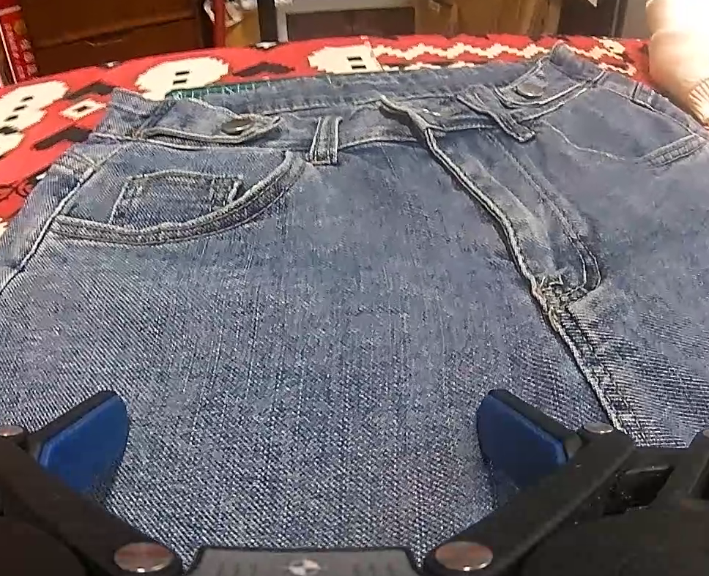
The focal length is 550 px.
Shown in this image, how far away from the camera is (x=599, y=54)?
1.356 feet

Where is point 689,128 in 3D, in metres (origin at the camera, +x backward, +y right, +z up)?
(-0.290, 0.216, 0.099)

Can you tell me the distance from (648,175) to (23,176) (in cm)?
34.5

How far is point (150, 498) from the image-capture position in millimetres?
134

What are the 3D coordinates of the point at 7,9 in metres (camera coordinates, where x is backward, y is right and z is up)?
(-1.140, -0.948, 0.777)

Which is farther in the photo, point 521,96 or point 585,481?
point 521,96

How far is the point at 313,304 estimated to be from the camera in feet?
0.604

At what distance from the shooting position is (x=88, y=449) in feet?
0.369

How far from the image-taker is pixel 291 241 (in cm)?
20.6

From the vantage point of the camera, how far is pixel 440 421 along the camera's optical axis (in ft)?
0.502

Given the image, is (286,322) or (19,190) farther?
(19,190)

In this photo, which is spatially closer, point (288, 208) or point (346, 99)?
point (288, 208)

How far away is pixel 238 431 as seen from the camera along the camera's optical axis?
0.151 metres

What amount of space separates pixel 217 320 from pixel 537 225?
129 mm

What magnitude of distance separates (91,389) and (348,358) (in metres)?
0.083

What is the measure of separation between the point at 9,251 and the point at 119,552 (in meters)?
0.198

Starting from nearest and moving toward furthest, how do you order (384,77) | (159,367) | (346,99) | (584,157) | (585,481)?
(585,481), (159,367), (584,157), (346,99), (384,77)

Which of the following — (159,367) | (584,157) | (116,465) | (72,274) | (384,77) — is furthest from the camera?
(384,77)

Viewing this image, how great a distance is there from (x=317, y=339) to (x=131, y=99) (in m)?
0.213

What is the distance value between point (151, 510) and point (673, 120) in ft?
1.145

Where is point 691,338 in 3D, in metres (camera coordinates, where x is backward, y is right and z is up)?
(-0.172, 0.124, -0.019)

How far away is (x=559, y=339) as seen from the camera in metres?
0.171

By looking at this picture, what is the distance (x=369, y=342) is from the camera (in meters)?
0.173
